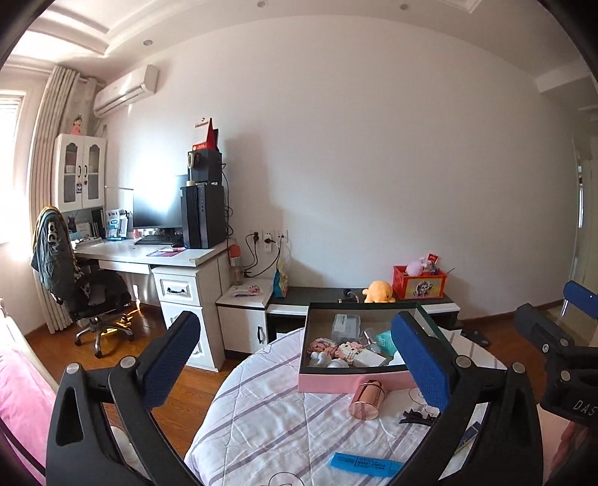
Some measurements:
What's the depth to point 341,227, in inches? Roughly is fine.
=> 58 inches.
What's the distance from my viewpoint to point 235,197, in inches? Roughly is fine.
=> 60 inches.
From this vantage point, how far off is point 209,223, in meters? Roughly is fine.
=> 1.26 meters.
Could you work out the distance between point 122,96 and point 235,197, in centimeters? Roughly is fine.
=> 157 centimeters.
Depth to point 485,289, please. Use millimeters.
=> 1420 millimeters.
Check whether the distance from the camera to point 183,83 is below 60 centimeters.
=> No.
